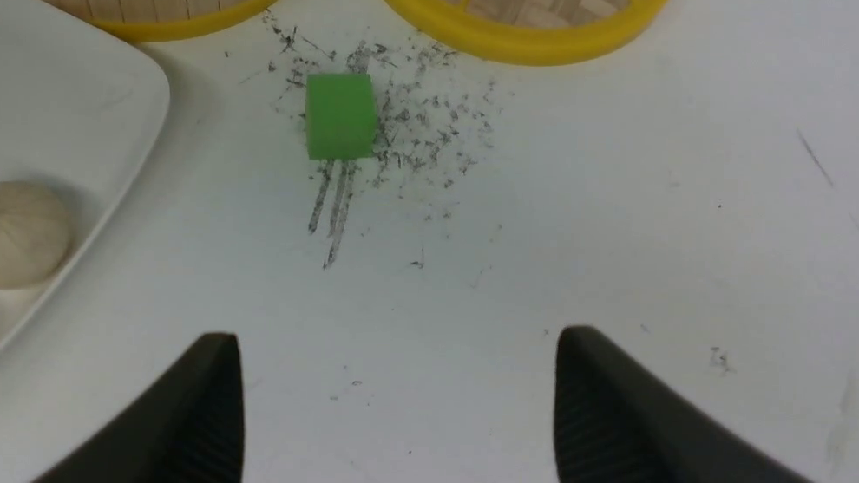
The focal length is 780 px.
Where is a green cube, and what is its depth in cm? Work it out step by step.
Pixel: (338, 91)
Edges: (341, 74), (341, 159)
Size in pixels = 159 - 74 = 85 px
Real size: about 4.6 cm
Distance = focal length * real size / size in pixels = 780 * 4.6 / 85 = 42.2 cm
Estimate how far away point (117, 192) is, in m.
0.40
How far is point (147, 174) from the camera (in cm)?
42.1
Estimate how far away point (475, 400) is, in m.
0.38
